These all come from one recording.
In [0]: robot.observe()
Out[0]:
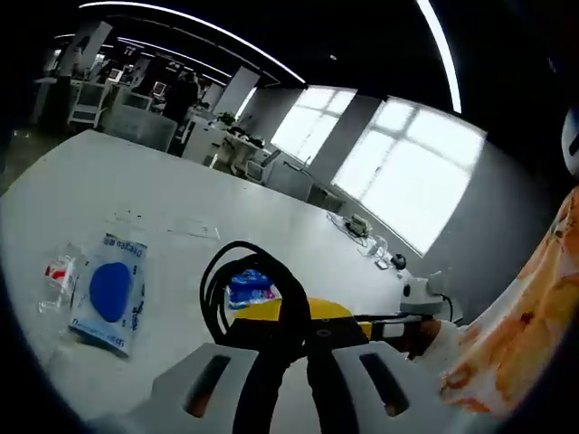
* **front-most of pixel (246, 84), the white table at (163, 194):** The white table at (163, 194)
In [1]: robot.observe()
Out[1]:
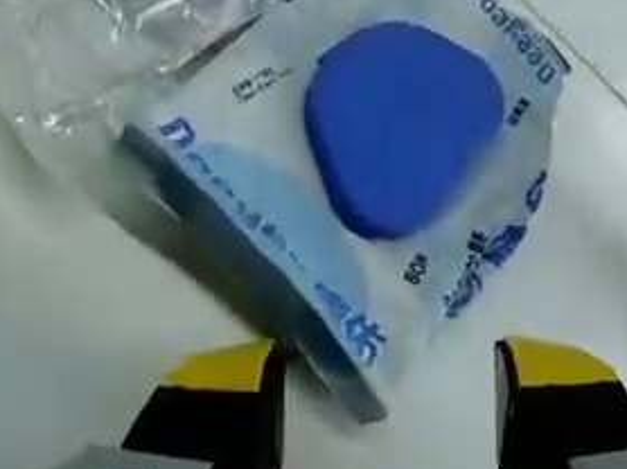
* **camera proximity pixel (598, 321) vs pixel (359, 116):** Pixel (359, 116)
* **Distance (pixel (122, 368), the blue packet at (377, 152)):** 0.1 m
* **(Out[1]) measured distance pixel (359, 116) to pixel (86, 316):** 0.1 m
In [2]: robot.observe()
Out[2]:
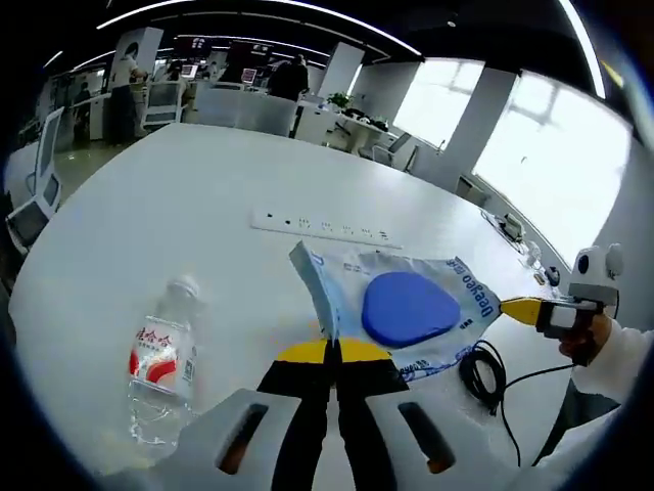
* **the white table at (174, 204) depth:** 0.3 m
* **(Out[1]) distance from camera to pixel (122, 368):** 0.1 m
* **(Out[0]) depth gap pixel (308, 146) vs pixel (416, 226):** 1.6 m
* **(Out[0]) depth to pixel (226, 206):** 0.7 m
